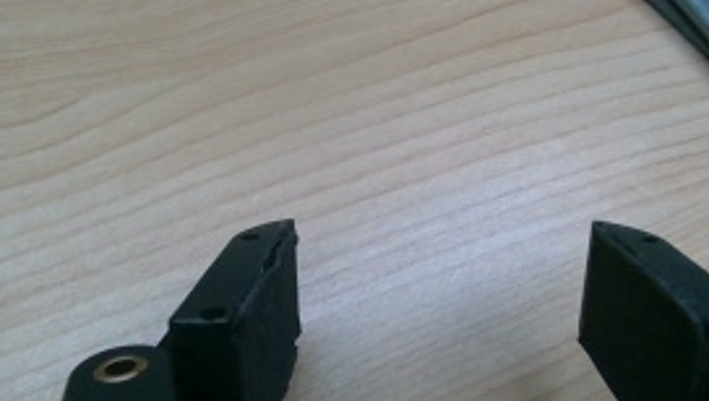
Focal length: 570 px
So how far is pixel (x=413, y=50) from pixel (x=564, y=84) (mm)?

around 44 millimetres

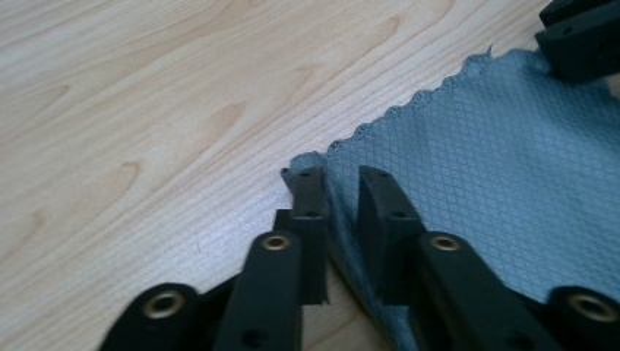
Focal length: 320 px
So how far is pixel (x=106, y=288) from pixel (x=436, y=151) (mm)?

around 125 millimetres

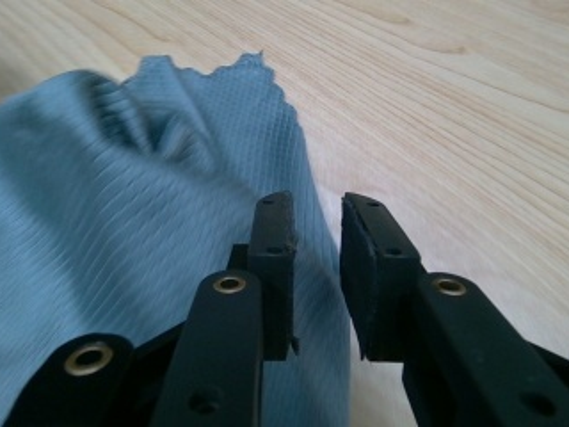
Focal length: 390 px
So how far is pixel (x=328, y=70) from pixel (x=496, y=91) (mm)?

around 80 millimetres

